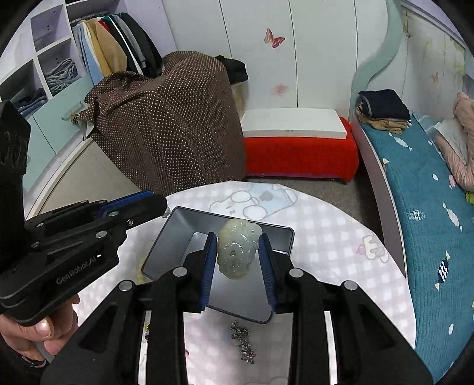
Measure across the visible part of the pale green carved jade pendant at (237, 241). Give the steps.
Physical size: about 4.5 cm
Edges: (227, 278), (244, 219)
Size in the image = sqrt((244 - 227)^2 + (278 - 219)^2) = 61 px
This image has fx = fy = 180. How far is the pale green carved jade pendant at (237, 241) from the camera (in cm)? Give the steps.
Depth = focal length * physical size / size in the image = 180 * 4.5 / 61 = 13.3 cm
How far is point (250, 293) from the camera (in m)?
0.19
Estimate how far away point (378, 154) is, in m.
0.67
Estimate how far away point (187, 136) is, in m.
0.56
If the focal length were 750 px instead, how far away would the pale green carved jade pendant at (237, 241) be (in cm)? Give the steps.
Depth = focal length * physical size / size in the image = 750 * 4.5 / 61 = 55.3 cm
